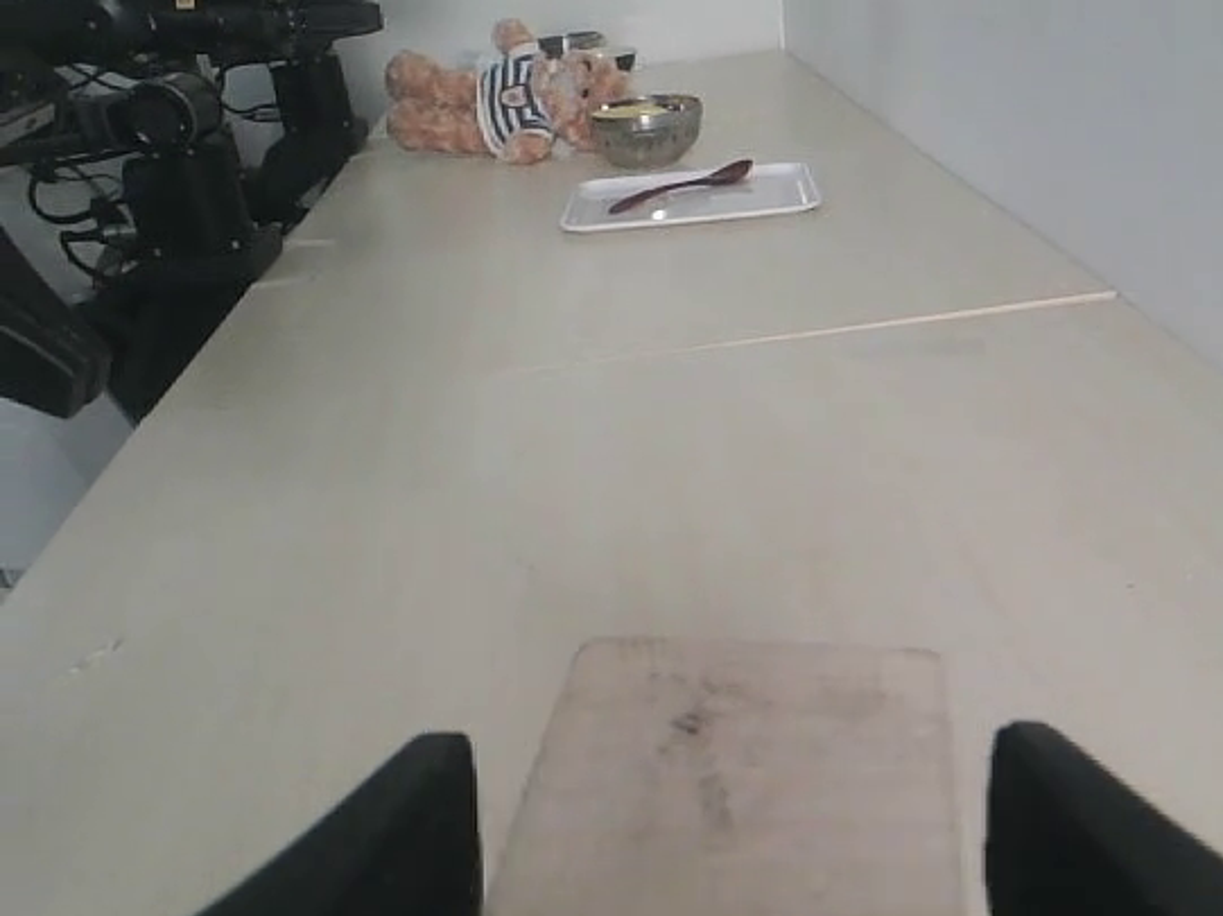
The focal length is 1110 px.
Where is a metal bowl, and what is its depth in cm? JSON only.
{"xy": [645, 127], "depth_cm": 136.9}
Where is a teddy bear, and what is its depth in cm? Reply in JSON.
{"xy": [487, 105], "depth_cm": 151.2}
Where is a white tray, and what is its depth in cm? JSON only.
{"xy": [769, 197], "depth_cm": 117.4}
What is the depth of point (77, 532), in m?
0.654
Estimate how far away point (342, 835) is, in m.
0.094
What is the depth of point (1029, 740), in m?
0.111
